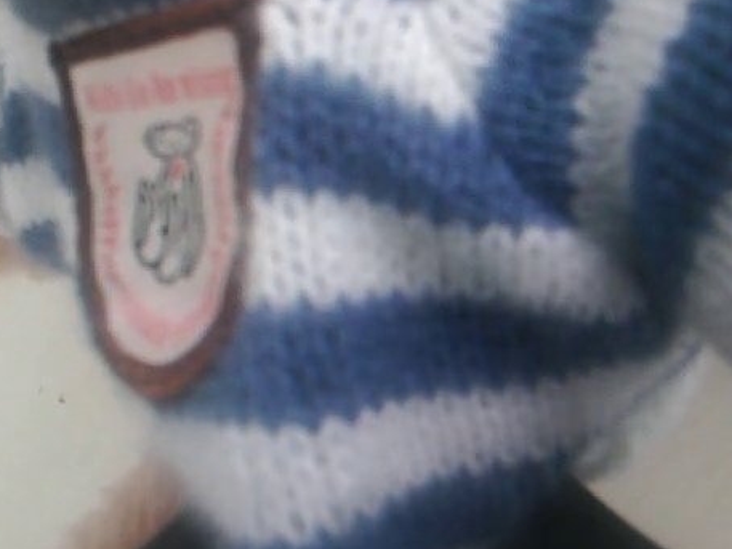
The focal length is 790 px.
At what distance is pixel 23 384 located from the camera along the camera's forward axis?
0.309 meters

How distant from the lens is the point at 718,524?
0.710ft

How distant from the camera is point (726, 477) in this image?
21.2 centimetres

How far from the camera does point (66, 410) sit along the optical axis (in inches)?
11.96

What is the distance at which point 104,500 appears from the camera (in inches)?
12.14

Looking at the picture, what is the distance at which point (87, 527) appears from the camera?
12.45 inches

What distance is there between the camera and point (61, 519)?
321 mm

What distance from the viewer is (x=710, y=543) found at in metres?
0.218

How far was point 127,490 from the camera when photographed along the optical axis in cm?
30.2
